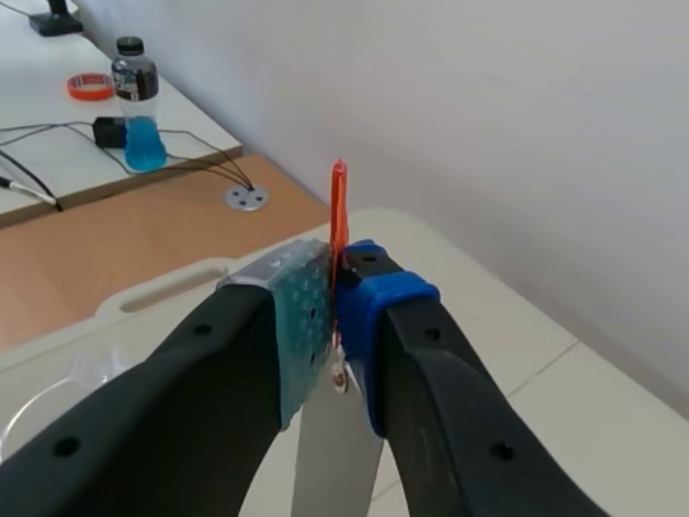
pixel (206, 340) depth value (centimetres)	8.8
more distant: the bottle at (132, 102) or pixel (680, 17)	bottle at (132, 102)
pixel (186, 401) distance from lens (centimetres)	7.9
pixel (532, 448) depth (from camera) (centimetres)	6.6
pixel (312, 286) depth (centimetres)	11.9
